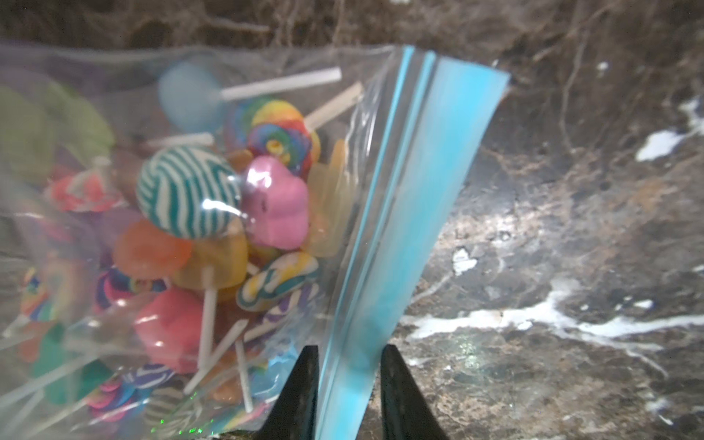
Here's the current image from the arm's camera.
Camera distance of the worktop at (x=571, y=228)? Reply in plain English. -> Looking through the camera, the worktop at (x=571, y=228) is about 8.3 cm away.
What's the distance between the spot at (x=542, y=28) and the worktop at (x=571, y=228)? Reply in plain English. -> The segment joining the spot at (x=542, y=28) and the worktop at (x=571, y=228) has a length of 5.9 cm.
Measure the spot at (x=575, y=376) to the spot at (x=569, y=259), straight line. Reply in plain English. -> The direct distance between the spot at (x=575, y=376) and the spot at (x=569, y=259) works out to 5.9 cm.
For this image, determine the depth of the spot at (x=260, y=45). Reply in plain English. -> The spot at (x=260, y=45) is at a depth of 6.8 cm.
